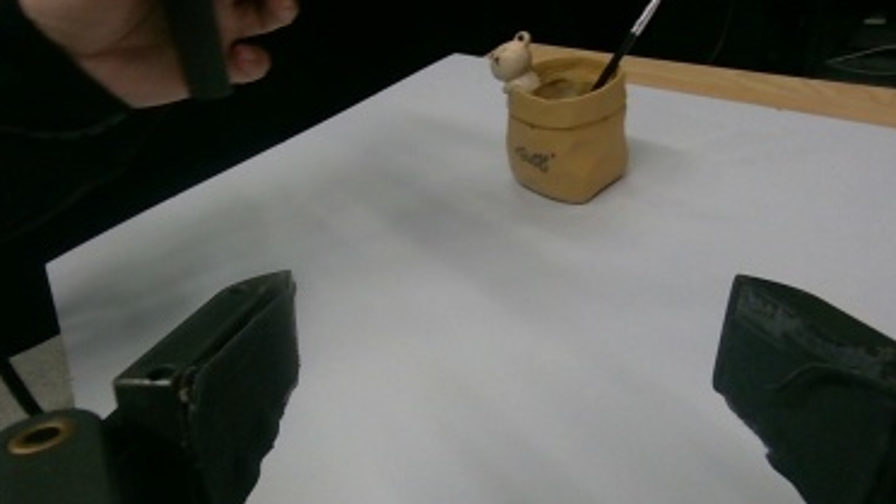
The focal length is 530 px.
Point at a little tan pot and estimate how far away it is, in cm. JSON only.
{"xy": [567, 131], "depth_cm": 32.6}
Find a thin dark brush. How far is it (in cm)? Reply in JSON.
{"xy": [632, 34], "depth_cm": 32.3}
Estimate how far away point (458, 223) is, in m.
0.38
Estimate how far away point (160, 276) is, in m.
0.42
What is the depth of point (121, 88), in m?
0.28
